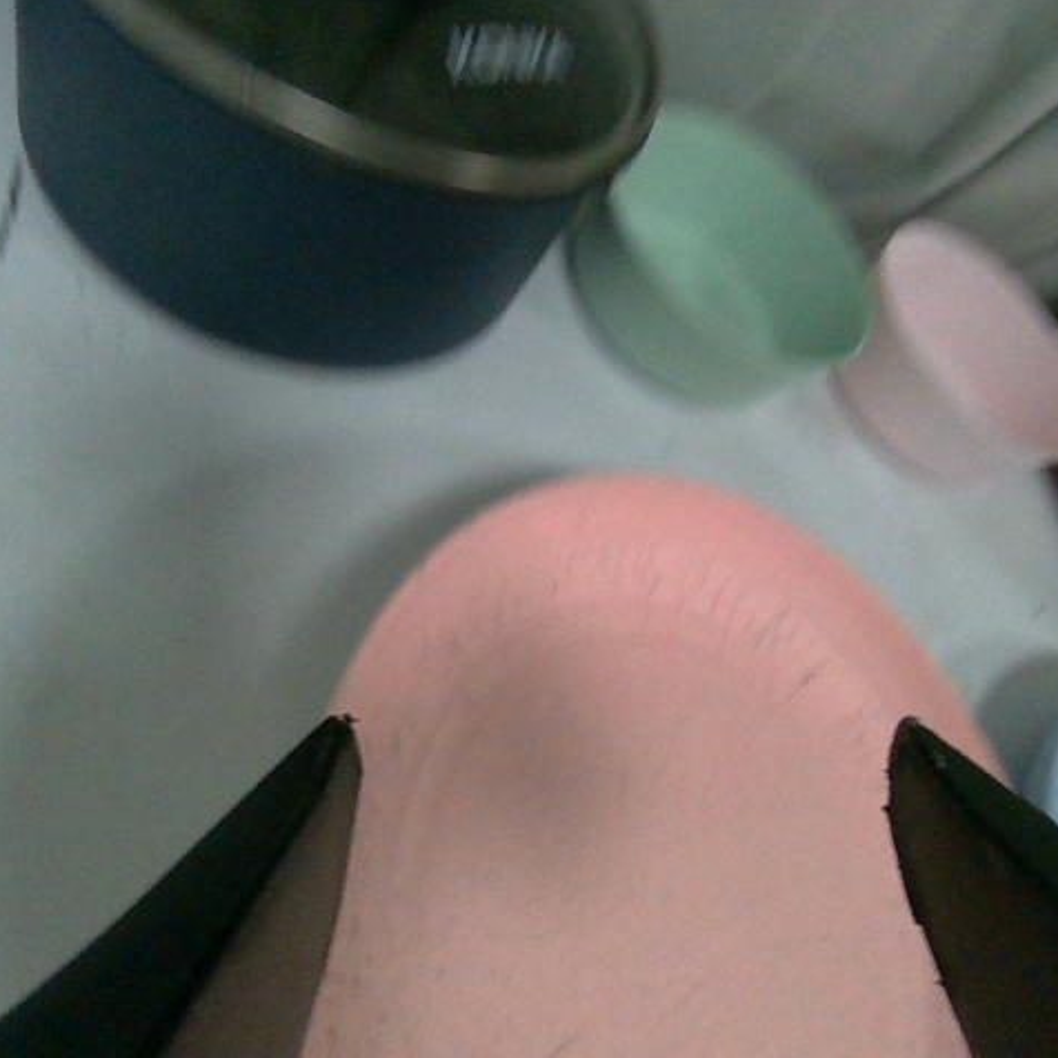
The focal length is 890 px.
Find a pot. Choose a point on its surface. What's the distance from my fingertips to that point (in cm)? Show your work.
Where the fingertips would meet: at (602, 724), depth ≈ 10.2 cm
Pot: at (314, 192), depth ≈ 19.2 cm
Forward = object depth - fingertip depth = 19.2 - 10.2 = 9.0 cm
Right of the fingertips ≈ -5.4 cm
Down from the fingertips ≈ -9.6 cm
Straight-line distance = √(forward² + right² + down²) = √(9.0² + (-5.4)² + (-9.6)²) = 14.2 cm
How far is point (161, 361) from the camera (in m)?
0.238
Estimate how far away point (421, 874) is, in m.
0.197
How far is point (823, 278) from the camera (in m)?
0.350
